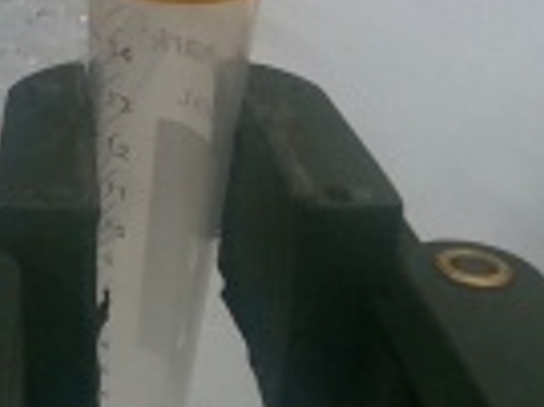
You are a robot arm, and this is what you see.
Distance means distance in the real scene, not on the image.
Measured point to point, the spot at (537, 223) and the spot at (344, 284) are 20 cm apart.
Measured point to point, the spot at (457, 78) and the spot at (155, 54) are 24 cm apart.
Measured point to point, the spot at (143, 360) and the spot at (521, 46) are 25 cm apart.
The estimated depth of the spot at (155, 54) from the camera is 8 cm.
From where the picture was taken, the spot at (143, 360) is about 11 cm away.
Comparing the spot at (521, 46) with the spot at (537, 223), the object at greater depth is the spot at (521, 46).
